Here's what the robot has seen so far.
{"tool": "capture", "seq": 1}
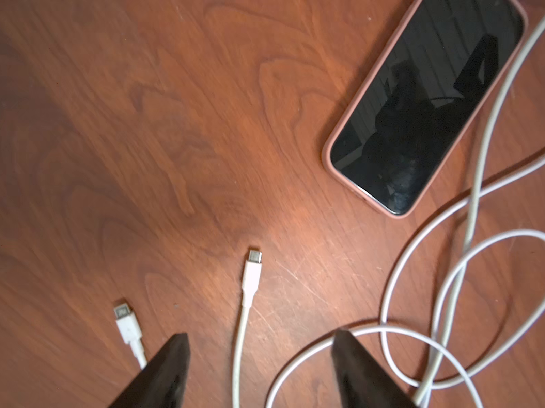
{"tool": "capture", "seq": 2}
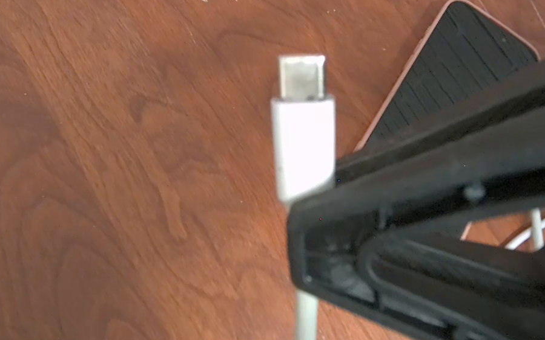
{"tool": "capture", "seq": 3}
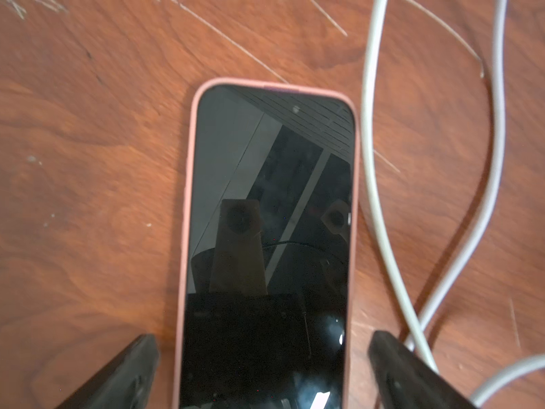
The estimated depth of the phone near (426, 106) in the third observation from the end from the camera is 16.2 cm.
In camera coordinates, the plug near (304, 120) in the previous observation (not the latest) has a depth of 7.5 cm.
